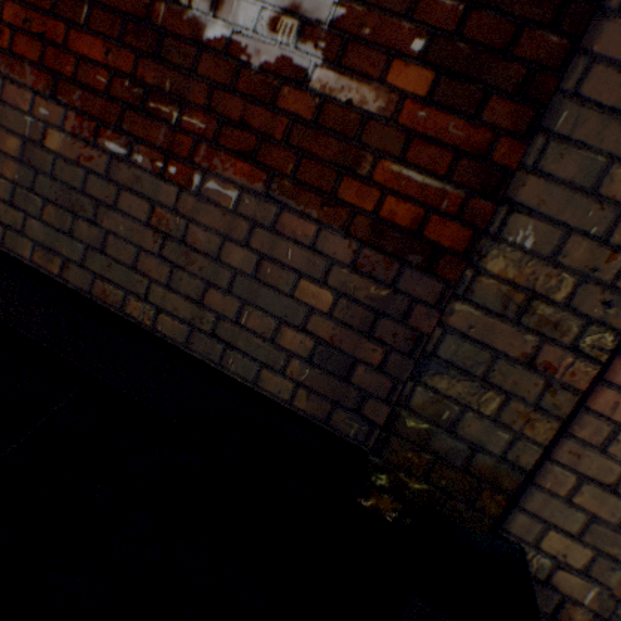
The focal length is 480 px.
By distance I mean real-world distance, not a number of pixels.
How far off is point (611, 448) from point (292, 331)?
105 centimetres

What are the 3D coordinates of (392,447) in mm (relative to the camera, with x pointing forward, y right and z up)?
(1472, 254, -431)

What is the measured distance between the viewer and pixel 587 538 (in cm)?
142

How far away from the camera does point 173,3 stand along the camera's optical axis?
1680 millimetres

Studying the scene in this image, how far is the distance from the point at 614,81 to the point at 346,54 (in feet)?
2.47

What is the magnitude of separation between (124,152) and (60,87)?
0.36 metres

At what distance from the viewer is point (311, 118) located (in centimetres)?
160

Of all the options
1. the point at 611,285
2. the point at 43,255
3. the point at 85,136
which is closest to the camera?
the point at 611,285

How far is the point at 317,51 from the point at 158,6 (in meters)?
0.60

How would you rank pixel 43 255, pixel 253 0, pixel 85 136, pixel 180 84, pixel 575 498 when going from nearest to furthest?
pixel 575 498
pixel 253 0
pixel 180 84
pixel 85 136
pixel 43 255

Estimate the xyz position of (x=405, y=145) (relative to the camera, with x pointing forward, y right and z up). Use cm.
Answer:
(153, 30, 51)

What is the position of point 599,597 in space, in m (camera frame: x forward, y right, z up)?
(1.43, 0.89, -0.89)

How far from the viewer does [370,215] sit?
1.58 m

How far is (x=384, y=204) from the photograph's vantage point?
157 cm

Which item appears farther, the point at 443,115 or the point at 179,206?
the point at 179,206

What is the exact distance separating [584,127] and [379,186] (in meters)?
0.58

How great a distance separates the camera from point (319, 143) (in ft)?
5.25

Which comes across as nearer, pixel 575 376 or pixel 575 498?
pixel 575 376

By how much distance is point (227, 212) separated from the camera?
172 cm

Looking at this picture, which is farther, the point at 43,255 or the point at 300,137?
the point at 43,255

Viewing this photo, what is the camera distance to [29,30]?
6.08 ft

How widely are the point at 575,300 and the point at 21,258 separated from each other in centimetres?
207

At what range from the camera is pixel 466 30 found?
4.72 feet
